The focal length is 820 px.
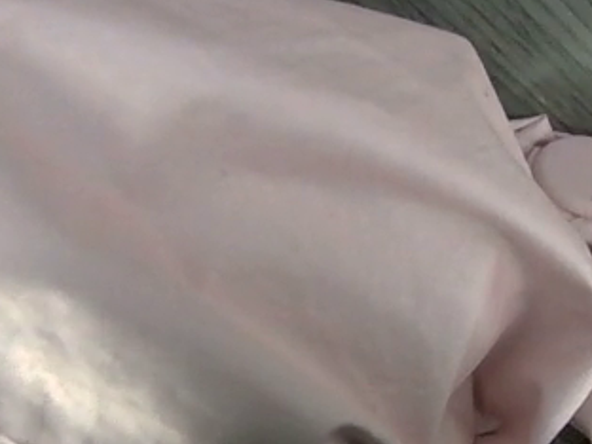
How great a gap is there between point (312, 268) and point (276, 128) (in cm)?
1.4

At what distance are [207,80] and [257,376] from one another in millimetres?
29

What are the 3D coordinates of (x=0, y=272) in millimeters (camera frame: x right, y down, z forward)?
(-27, 5, 83)

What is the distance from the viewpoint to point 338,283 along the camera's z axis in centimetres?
8.3

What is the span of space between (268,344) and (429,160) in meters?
0.025

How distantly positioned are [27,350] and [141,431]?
1.3 centimetres

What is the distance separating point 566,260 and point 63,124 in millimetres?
54

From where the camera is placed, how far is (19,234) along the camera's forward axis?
0.083m

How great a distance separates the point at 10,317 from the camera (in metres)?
0.084

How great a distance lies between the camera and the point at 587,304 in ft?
0.295

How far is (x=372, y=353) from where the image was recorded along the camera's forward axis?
8.4cm

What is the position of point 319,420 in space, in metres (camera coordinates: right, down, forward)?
(0.003, 0.020, 0.082)

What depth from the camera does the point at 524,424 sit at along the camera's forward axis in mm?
92

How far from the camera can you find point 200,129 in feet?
0.274

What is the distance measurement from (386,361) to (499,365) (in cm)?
1.8

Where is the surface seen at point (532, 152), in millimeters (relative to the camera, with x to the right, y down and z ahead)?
(35, -10, 118)

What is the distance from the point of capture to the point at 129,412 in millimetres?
85

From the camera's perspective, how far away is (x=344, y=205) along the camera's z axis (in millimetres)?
84
